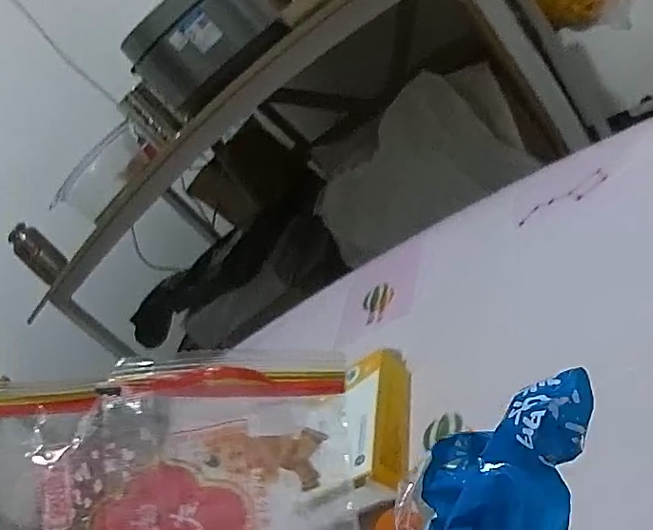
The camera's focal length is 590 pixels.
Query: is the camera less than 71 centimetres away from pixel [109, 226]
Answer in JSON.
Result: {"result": false}
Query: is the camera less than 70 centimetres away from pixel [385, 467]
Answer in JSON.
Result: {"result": true}
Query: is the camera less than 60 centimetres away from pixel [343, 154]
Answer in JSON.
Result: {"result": false}
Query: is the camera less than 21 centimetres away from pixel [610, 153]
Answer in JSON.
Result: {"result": false}
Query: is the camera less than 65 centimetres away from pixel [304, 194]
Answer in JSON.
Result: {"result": false}
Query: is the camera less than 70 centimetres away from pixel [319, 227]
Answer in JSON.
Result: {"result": false}
